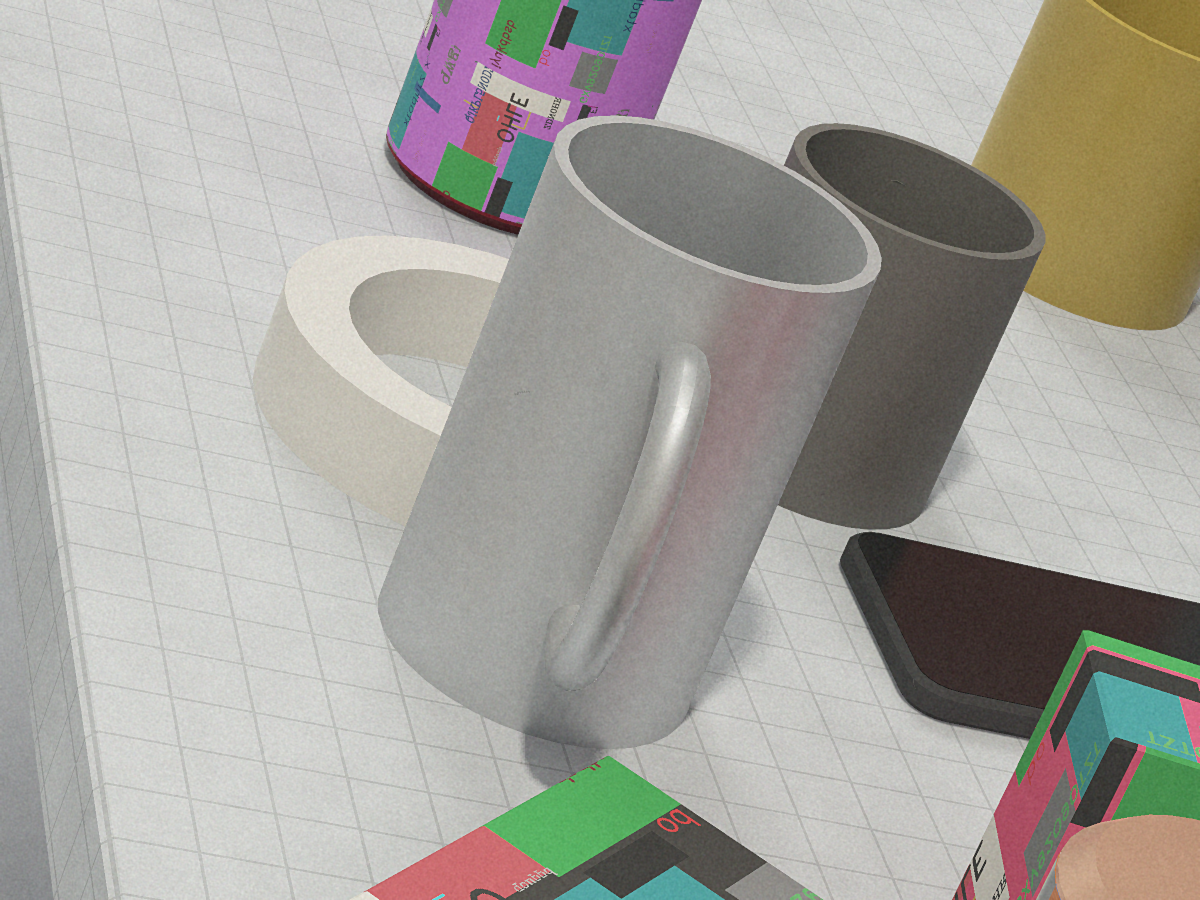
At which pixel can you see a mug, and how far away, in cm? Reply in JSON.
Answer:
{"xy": [620, 428], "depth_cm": 74.9}

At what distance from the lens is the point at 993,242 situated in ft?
3.065

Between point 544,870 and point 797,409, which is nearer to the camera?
point 544,870

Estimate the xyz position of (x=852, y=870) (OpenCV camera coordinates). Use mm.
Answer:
(52, 87, 779)

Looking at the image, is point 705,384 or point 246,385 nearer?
point 705,384

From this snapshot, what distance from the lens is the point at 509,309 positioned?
0.762 meters

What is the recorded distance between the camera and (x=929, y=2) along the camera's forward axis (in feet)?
4.264

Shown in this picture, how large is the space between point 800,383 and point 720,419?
0.061 ft

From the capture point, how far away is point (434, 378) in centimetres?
90.9

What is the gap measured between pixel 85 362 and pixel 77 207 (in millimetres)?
79

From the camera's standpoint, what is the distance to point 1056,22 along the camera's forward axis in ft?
3.548

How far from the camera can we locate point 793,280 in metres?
0.795

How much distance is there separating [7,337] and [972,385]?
0.231m

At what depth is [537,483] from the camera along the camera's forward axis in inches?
29.87

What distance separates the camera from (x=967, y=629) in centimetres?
87.5

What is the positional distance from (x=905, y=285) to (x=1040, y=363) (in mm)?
173

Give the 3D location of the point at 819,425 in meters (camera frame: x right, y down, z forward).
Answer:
(0.052, -0.006, 0.905)

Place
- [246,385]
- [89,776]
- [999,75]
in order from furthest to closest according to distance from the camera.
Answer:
[999,75] > [246,385] > [89,776]
